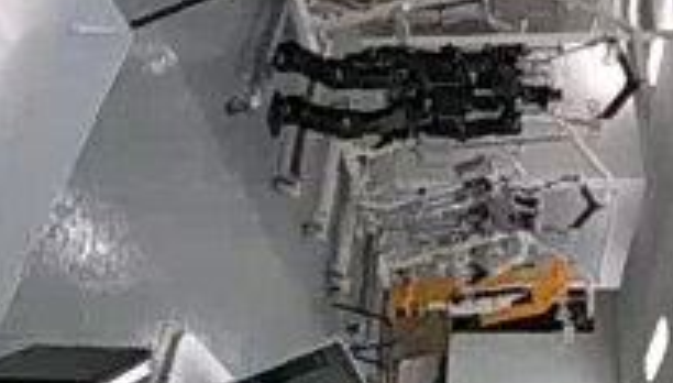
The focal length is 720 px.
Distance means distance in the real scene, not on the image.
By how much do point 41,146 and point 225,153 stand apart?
2654mm

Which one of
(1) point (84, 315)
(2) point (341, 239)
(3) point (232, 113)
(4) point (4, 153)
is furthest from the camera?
(2) point (341, 239)

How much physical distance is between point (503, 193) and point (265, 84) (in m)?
1.637

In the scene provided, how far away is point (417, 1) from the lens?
3461 millimetres

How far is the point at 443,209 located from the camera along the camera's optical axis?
4581mm

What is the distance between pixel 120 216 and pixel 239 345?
102.6cm

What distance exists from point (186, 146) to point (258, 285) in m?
0.893

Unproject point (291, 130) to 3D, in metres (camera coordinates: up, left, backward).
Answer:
(0.307, 0.204, -3.638)

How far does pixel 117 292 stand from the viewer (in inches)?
93.72

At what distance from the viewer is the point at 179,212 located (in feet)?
9.053

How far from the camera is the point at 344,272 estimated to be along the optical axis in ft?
15.123

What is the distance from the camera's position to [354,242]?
492.3 centimetres

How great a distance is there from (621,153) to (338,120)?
3.982m

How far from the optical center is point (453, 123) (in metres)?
3.280

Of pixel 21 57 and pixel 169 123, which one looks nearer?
pixel 21 57

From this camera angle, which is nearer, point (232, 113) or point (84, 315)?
point (84, 315)

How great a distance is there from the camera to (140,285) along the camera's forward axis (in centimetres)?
250.2

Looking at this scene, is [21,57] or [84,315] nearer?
[21,57]

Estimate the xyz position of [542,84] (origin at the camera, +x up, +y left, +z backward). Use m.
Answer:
(0.493, -0.949, -3.176)

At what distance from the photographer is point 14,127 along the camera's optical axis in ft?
1.607

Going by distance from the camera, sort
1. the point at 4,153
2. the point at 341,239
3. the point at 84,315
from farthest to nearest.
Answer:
the point at 341,239 > the point at 84,315 > the point at 4,153

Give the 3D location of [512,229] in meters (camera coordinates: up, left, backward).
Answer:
(-0.233, -1.077, -4.274)

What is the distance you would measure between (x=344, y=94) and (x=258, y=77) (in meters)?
0.859
